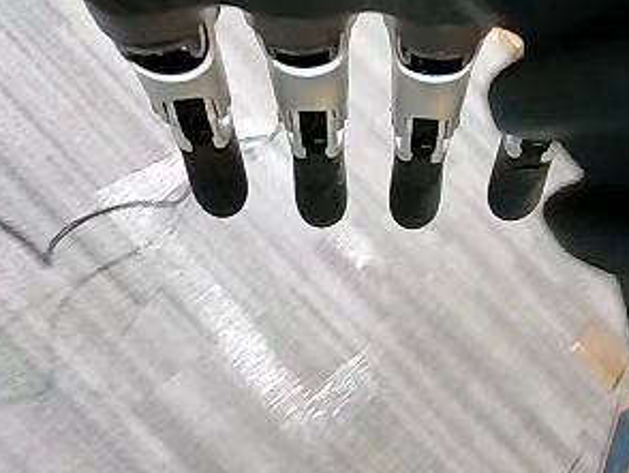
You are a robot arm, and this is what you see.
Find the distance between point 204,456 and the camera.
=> approximately 0.642 m
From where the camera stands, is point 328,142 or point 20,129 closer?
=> point 328,142
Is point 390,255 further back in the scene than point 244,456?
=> yes
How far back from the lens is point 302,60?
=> approximately 0.151 m
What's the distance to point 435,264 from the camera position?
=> approximately 0.986 m
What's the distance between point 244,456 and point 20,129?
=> approximately 0.438 m
